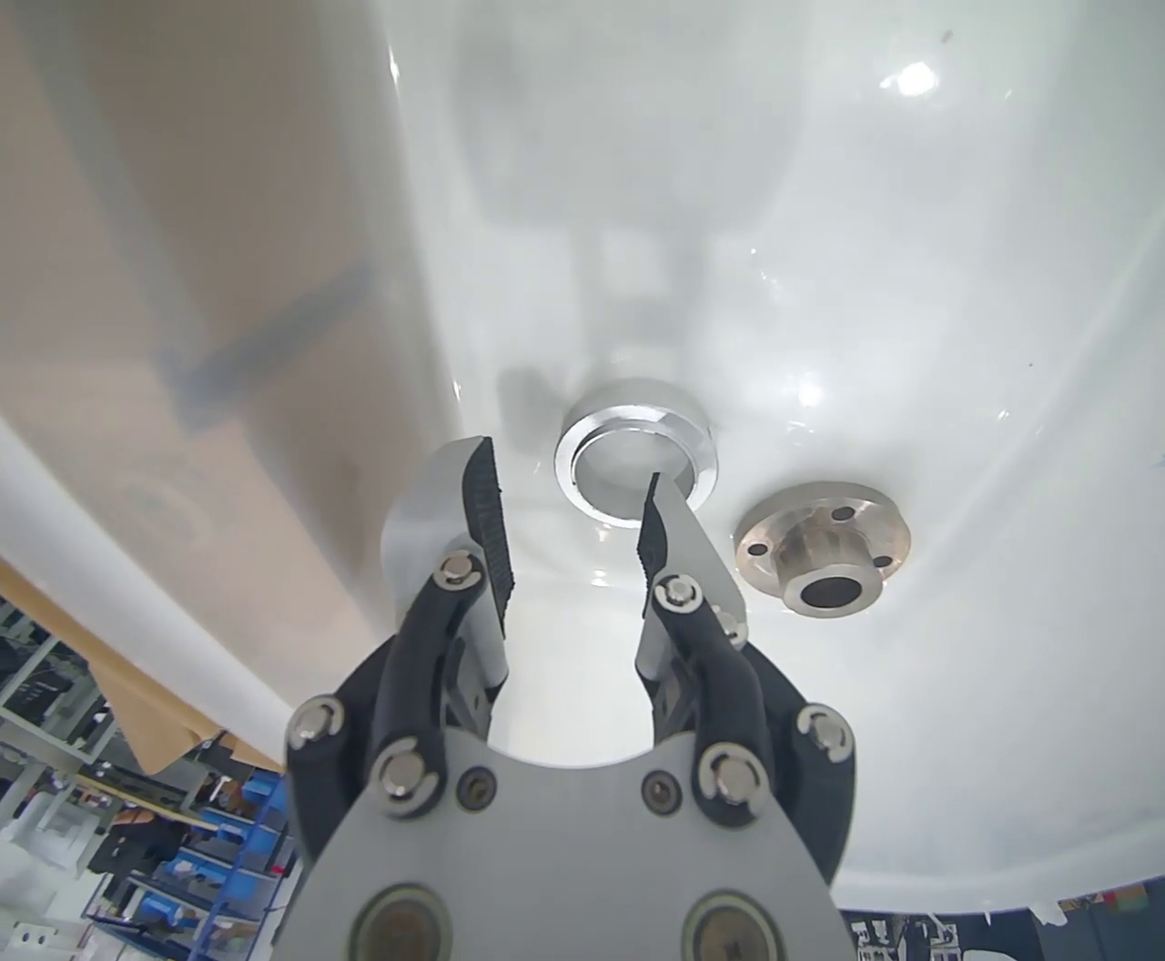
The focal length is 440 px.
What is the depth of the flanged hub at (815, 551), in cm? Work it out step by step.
Real size ≈ 4.5 cm
Endpoints: (785, 604), (856, 484)
Size in pixels = sqrt((856 - 785)^2 + (604 - 484)^2) = 139 px
Distance = focal length * real size / size in pixels = 440 * 4.5 / 139 = 14.2 cm
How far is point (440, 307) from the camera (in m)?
0.12
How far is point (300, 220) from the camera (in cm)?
7.6
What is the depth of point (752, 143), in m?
0.09
